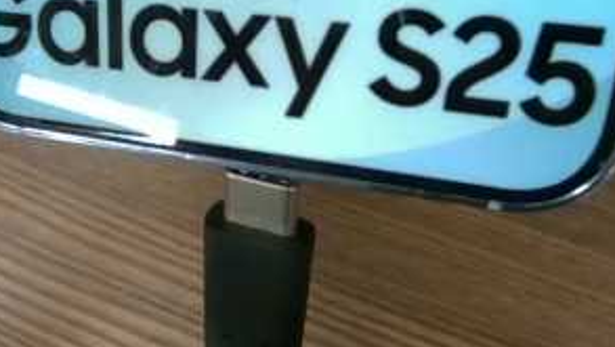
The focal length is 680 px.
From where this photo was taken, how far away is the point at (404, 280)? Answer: 25.6 cm
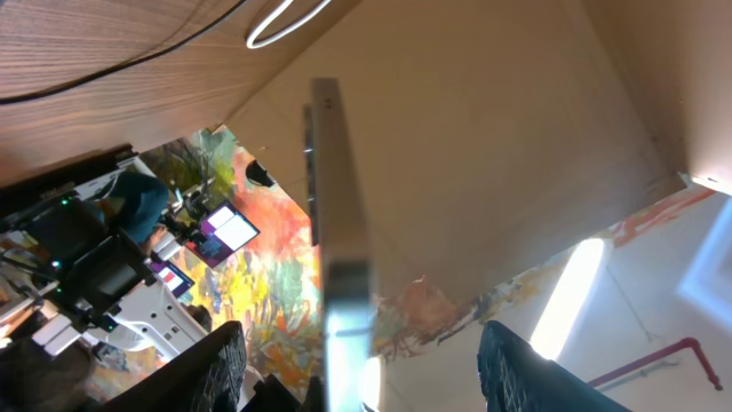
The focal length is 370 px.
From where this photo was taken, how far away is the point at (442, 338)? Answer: 307.3 cm
